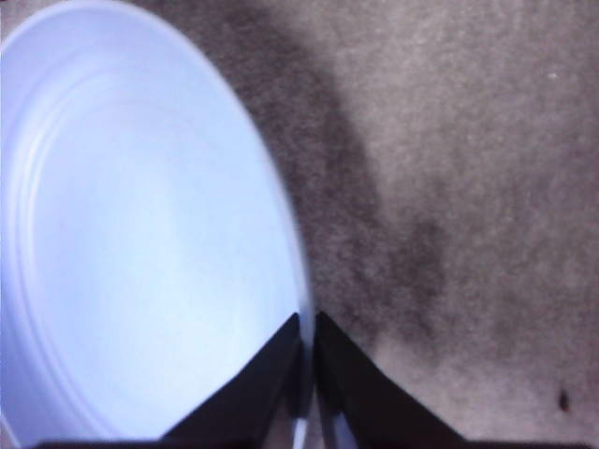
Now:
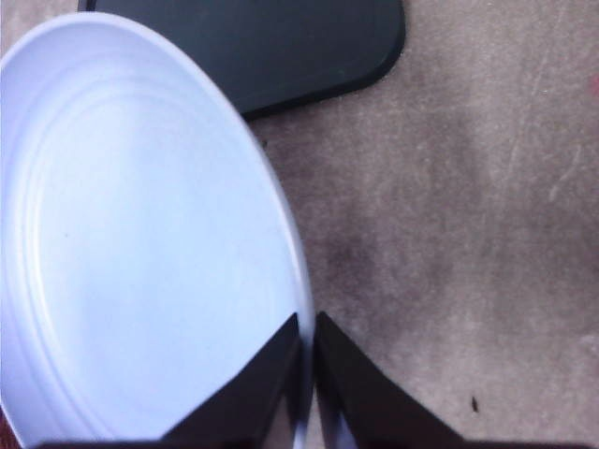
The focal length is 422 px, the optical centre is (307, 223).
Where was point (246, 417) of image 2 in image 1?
on the gripper
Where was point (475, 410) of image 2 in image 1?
[564, 408]
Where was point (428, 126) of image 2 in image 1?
out of view
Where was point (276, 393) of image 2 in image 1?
on the gripper
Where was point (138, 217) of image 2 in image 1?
out of view
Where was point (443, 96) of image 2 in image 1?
out of view
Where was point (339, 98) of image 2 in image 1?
out of view
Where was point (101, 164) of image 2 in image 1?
out of view
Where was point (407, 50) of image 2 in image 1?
out of view
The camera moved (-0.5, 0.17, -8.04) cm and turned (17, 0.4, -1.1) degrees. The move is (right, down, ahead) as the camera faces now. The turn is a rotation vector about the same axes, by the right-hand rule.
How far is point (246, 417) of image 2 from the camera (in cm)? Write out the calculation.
In image 1: it moves with the camera, so can't triangulate
Estimated depth ~ 7.1 cm
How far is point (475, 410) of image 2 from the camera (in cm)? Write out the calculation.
In image 1: (564, 408)
Lens distortion: small
Corrected for the turn = (564, 408) rotated by (-17, -0.4, 1.1) degrees = (607, 591)
Parallax in y = 591 - 410 = 181 px
Pixels from centre = 591 - 223 = 368 px
Depth = (focal length * move down - pixels from centre * move ahead) / parallax = (422 * 0.17 - 368 * (-8.04)) / 181 = (71.74 - (-2958.72)) / 181 = 3030.46 / 181 = 16.7 cm
